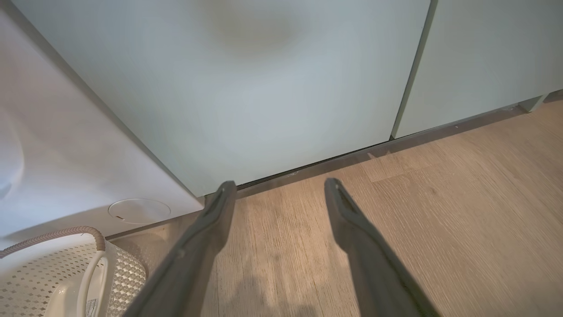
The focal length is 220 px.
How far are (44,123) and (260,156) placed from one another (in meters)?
0.290

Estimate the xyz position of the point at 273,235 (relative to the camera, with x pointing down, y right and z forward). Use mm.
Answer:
(166, -14, 452)

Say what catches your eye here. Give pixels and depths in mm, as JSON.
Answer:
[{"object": "pale cabinet panels", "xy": [272, 87], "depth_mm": 288}, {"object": "washing machine", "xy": [66, 149], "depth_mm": 287}]

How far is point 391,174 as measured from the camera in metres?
0.486

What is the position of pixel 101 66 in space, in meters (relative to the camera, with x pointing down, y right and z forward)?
(-0.095, -0.189, 0.223)

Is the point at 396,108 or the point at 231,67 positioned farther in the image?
the point at 396,108

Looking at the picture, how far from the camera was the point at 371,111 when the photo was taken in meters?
0.363

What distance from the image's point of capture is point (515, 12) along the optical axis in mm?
275

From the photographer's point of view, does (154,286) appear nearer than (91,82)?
Yes

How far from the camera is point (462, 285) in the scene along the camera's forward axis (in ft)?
1.106

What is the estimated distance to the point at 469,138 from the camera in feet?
1.628

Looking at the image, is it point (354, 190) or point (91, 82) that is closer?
point (91, 82)

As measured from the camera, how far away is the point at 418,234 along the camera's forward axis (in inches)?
15.62

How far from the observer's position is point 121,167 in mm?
335

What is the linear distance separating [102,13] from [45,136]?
18.9 cm

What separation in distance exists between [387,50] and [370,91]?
62 millimetres

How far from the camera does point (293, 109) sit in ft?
1.062

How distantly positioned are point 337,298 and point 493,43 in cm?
47.3
